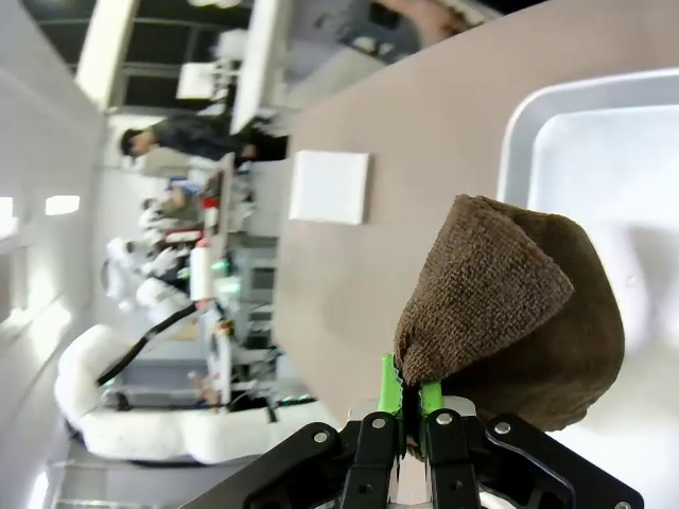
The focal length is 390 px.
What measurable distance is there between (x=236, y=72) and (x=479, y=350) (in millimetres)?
5186

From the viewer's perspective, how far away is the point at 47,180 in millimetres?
3043

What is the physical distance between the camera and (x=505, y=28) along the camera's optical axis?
31.2 cm

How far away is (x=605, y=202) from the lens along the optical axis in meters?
0.232

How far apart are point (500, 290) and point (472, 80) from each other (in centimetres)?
33.4

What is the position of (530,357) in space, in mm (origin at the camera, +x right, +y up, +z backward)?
(78, -36, -138)

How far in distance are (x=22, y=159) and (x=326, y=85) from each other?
8.650 ft

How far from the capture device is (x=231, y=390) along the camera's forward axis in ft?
7.437

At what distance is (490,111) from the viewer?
343 mm

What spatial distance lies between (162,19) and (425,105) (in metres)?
6.100

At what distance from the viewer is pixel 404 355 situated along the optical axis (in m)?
0.127

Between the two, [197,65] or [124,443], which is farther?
[197,65]

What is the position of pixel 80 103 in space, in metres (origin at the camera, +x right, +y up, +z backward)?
(-3.019, 1.938, -3.628)

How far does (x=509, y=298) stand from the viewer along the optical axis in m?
0.119

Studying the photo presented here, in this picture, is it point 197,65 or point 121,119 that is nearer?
point 197,65

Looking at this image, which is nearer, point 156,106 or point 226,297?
point 226,297

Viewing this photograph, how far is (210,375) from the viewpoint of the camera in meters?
2.755
